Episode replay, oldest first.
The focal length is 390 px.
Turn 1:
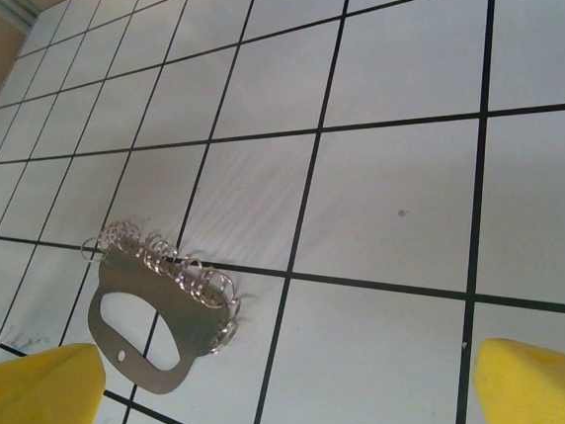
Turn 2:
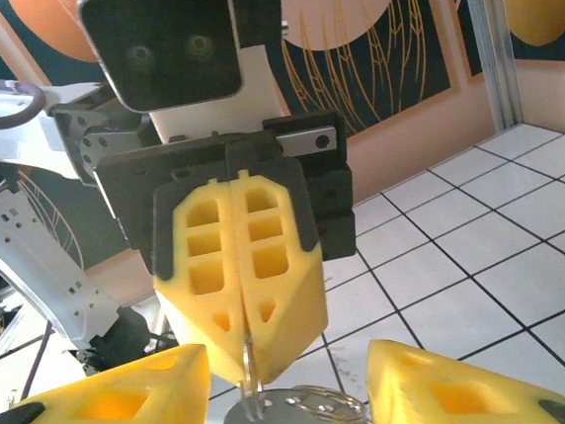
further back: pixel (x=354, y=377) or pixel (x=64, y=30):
Pixel (x=64, y=30).
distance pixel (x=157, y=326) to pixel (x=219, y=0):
690mm.
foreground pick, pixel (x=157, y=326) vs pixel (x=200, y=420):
Pixel (x=200, y=420).
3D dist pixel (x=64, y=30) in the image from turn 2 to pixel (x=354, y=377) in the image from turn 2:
681mm.
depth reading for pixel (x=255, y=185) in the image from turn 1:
276mm.
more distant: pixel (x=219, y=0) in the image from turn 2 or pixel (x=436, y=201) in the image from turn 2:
Pixel (x=436, y=201) in the image from turn 2.
